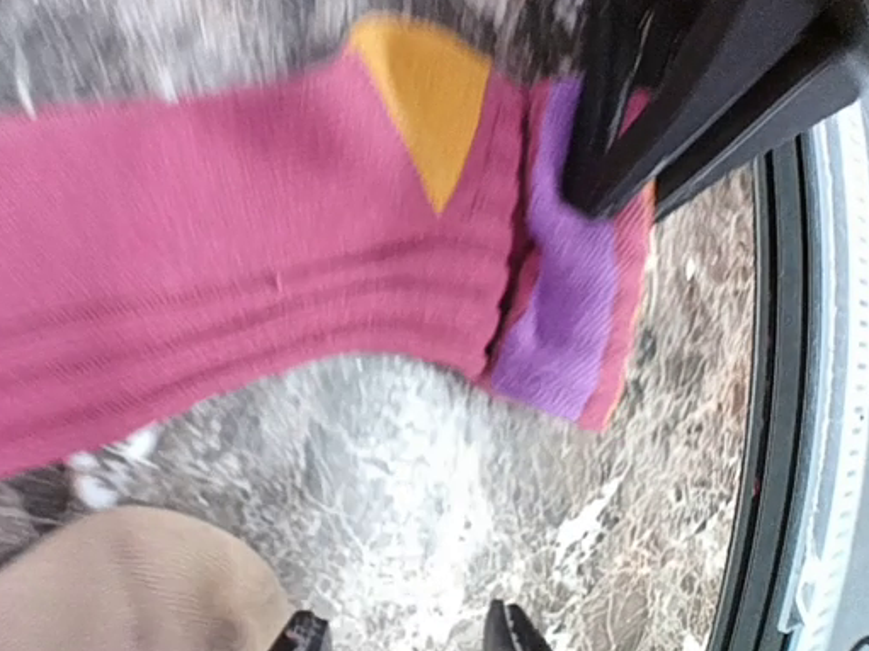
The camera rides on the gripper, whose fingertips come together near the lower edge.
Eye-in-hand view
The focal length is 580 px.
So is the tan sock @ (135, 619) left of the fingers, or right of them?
Going by the photo, left.
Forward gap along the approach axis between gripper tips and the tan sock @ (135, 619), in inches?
0.4 inches from the fingertips.
